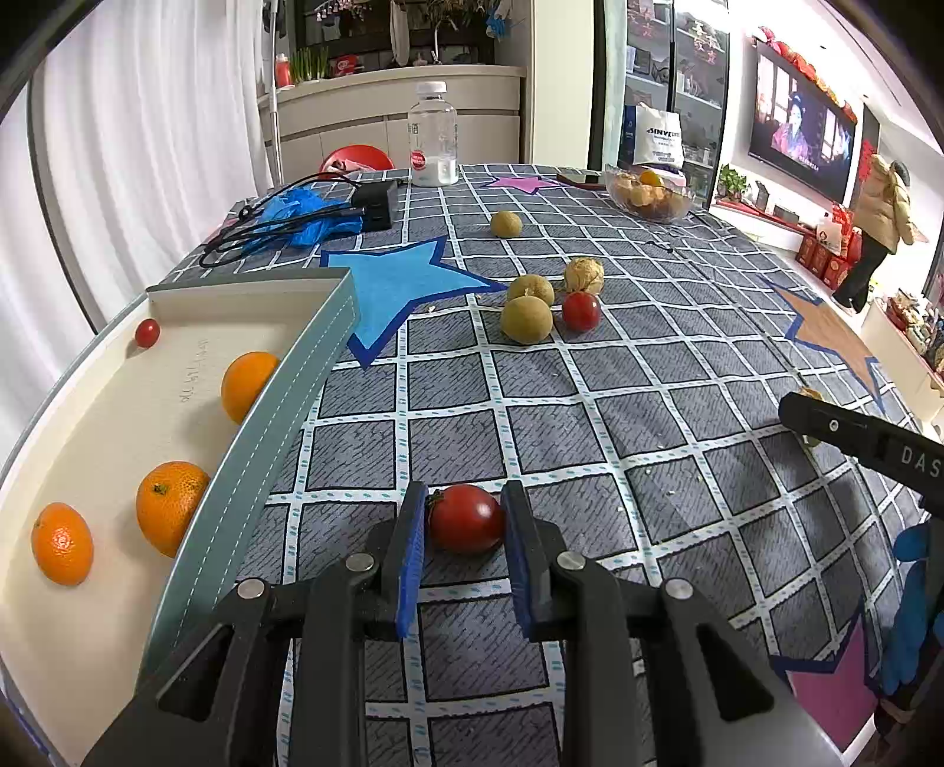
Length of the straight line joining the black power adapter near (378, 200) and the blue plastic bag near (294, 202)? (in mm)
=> 110 mm.
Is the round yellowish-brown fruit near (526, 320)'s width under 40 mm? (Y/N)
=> Y.
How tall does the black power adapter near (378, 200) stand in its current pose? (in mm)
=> 39 mm.
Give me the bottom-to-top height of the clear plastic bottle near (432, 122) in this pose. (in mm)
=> 140 mm.
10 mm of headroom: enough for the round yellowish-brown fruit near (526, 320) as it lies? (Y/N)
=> N.
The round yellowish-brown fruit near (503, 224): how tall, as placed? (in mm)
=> 20 mm.
